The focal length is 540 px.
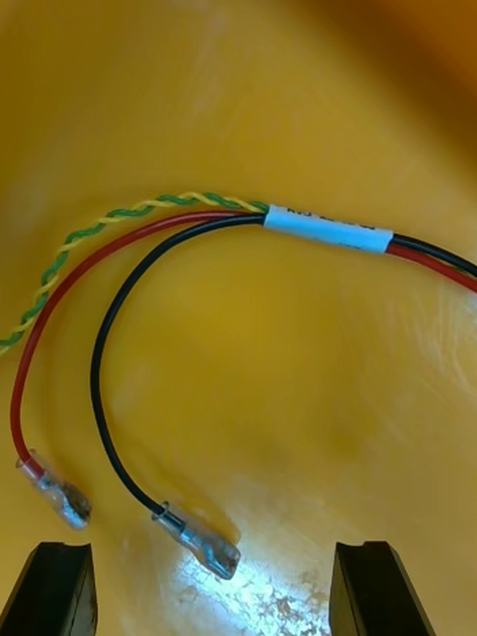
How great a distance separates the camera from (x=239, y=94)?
9.8cm

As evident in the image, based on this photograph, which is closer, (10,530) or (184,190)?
(184,190)

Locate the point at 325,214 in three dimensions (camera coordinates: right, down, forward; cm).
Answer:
(1.7, -2.0, 10.5)

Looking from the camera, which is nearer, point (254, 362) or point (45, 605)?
point (45, 605)

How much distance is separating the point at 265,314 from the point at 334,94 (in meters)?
0.044

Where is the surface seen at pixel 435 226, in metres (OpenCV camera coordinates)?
(0.038, -0.018, 0.106)

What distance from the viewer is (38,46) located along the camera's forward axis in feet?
0.313

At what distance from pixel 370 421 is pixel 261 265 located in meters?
0.042

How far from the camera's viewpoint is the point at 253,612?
135mm

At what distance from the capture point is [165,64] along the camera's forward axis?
9.6 centimetres

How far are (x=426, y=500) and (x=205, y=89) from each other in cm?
10.1

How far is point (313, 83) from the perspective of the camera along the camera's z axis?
0.320 ft

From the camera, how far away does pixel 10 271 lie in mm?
108

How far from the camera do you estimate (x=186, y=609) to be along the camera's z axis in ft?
0.443

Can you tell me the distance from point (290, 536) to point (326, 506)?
12 mm

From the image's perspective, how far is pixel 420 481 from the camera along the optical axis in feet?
0.406

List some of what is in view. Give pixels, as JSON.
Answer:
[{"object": "cable", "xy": [321, 227]}]
